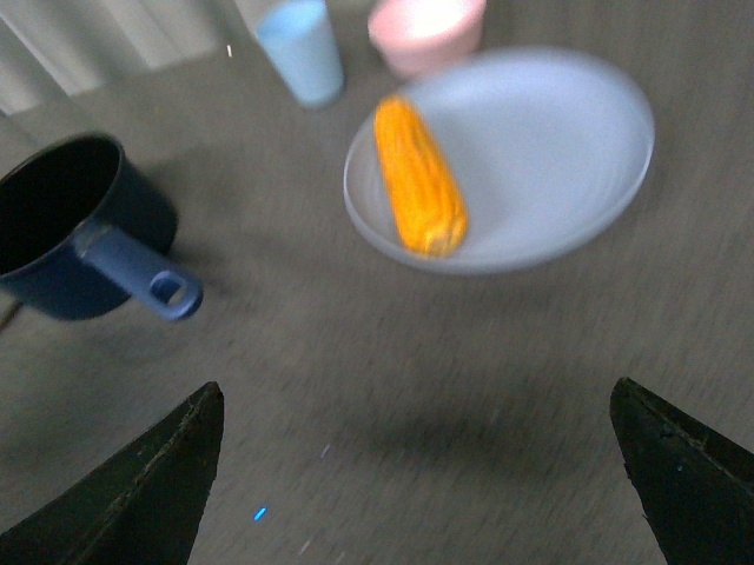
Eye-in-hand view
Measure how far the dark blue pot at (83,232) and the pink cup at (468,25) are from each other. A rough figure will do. 37 cm
